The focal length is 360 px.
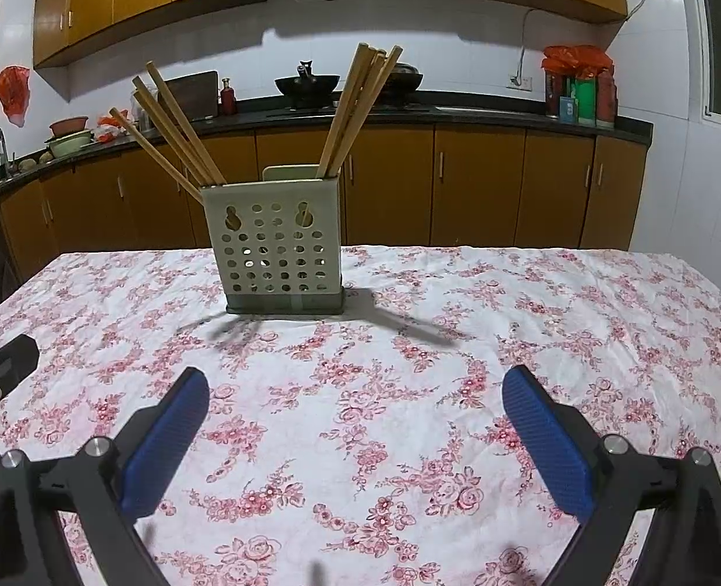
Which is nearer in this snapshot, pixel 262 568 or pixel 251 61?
pixel 262 568

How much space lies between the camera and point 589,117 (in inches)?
59.32

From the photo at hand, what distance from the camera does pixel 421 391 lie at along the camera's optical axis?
27.6 centimetres

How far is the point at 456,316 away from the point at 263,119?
1.353 metres

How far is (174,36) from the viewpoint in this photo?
1.531 metres

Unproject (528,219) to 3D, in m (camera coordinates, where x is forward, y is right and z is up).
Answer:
(1.514, 0.783, 0.336)

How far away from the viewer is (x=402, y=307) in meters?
0.382

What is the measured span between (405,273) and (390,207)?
1.131 metres

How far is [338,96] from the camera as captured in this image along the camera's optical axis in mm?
1659

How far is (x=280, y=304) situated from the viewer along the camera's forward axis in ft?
1.212

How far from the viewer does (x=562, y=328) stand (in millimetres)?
338

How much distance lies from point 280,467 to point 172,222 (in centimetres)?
167.7

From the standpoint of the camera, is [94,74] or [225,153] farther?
[94,74]

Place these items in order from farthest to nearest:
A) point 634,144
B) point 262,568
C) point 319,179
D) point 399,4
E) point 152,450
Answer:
point 399,4 > point 634,144 > point 319,179 > point 262,568 > point 152,450

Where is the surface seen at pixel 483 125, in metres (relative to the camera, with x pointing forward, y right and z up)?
(1.313, 0.519, 0.693)

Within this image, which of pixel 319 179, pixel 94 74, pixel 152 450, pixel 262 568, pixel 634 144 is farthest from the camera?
pixel 94 74

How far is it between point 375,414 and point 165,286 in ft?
1.081

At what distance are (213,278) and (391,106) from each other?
1355 millimetres

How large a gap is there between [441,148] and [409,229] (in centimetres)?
38.9

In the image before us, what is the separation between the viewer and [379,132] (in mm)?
1353

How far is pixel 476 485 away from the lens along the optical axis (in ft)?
0.654

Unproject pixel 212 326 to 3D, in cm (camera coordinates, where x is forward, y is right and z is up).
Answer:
(35.1, -15.5, -3.7)

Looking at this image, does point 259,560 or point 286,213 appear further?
point 286,213
